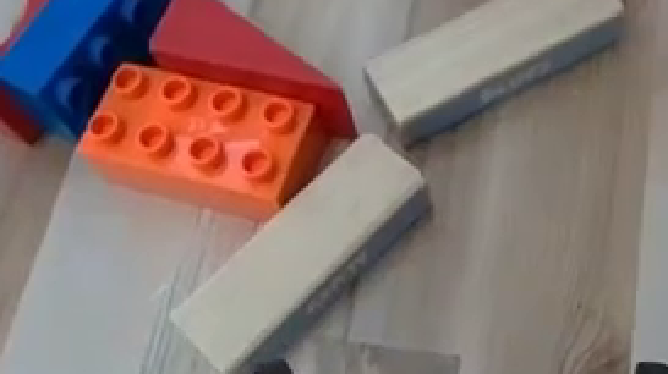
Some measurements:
The physical length of the orange studded brick at (199, 135) comes to roughly 6.8 centimeters.
The estimated width of the orange studded brick at (199, 135) is 3.3 centimeters.
The direct distance between the orange studded brick at (199, 135) and the blue studded brick at (84, 18) works out to 5.2 centimeters.
From the look of it, the orange studded brick at (199, 135) is 22.3 centimeters from the camera.
